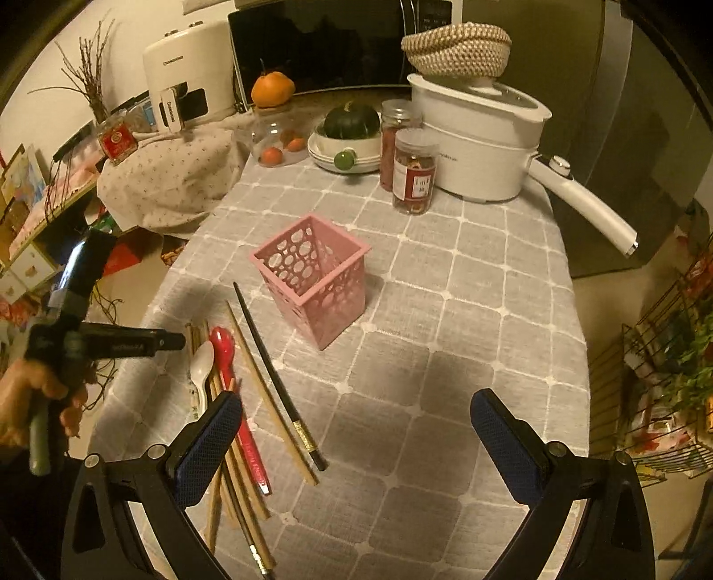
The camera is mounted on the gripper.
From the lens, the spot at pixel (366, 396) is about 24.9 centimeters away.
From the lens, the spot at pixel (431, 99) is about 27.4 centimeters away.
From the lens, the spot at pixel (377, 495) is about 19.9 centimeters away.
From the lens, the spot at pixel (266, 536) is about 17.7 centimeters away.
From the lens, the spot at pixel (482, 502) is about 18.5 centimeters away.
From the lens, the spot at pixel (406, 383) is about 25.4 centimeters away.
